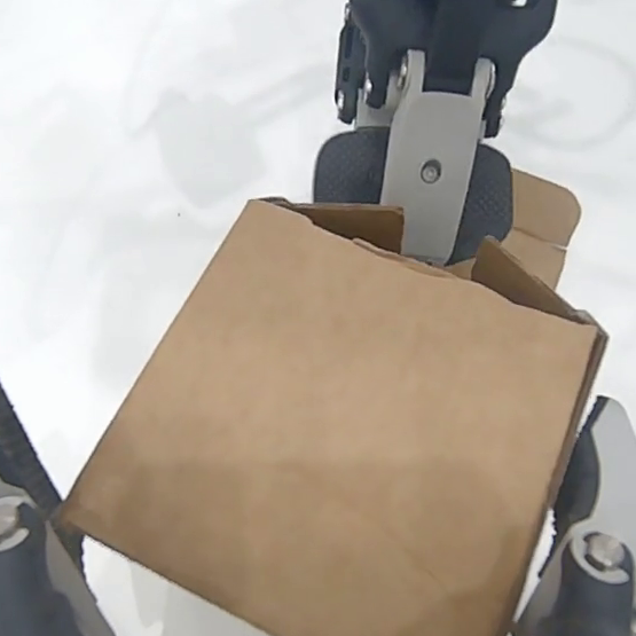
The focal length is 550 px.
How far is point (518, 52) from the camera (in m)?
0.125
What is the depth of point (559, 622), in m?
0.074
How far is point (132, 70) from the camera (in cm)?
26.0
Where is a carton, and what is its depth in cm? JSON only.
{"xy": [345, 447], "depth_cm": 10.1}
